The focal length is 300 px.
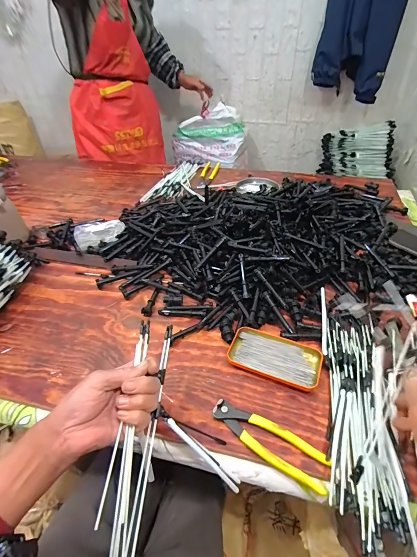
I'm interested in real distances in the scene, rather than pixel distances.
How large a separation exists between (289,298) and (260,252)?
0.377ft

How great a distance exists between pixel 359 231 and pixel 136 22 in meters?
1.165

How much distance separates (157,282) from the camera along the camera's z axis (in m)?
0.634

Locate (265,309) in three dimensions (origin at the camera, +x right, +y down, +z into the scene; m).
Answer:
(0.106, 0.056, 0.556)

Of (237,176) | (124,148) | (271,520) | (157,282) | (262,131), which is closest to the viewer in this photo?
(157,282)

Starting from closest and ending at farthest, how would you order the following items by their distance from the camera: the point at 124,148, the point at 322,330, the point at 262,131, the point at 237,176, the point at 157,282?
the point at 322,330
the point at 157,282
the point at 237,176
the point at 124,148
the point at 262,131

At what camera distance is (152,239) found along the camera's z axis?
26.77 inches

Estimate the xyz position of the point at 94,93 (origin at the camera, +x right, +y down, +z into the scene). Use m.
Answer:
(-0.428, -0.692, 1.126)

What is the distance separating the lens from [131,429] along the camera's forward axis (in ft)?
1.144

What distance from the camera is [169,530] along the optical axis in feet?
1.724

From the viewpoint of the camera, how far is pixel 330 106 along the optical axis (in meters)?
1.510

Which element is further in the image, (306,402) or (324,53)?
(324,53)

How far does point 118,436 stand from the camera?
343 millimetres

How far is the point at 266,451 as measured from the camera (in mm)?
400

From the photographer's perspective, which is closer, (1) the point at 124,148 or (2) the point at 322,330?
(2) the point at 322,330

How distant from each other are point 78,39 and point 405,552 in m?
1.724

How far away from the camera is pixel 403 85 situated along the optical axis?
139.9cm

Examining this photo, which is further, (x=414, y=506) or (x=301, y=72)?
(x=301, y=72)

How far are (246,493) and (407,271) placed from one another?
0.660 m

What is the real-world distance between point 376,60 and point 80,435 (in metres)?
1.656

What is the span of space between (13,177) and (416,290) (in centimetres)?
119.6

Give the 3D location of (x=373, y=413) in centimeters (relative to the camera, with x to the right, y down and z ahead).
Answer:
(22.1, 18.1, 40.4)

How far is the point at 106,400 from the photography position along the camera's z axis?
0.338m
